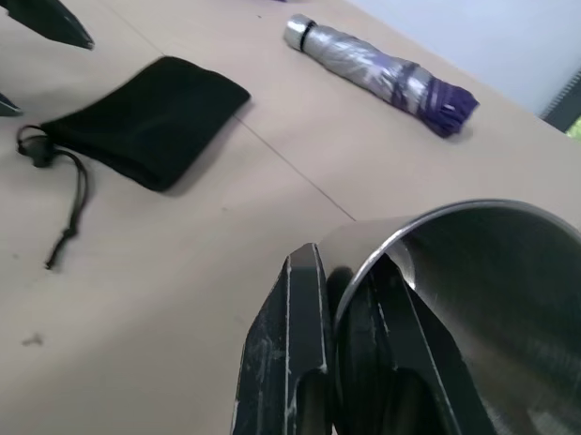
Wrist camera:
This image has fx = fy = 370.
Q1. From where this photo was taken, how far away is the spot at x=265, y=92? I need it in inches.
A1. 14.9 in

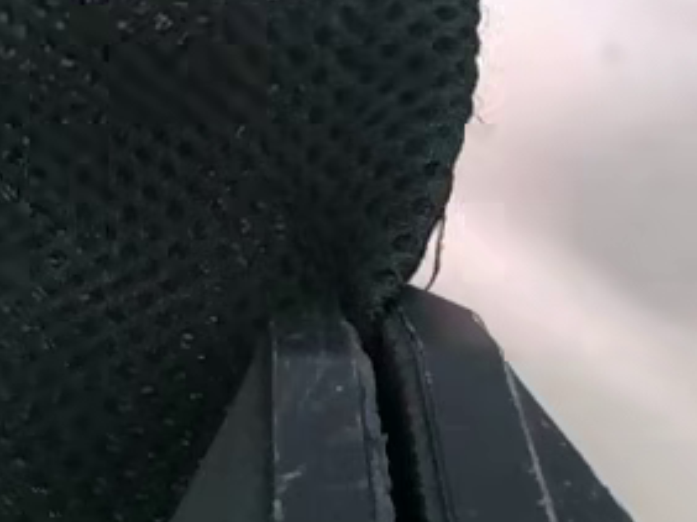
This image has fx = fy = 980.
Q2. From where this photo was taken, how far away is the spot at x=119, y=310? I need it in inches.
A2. 4.1 in

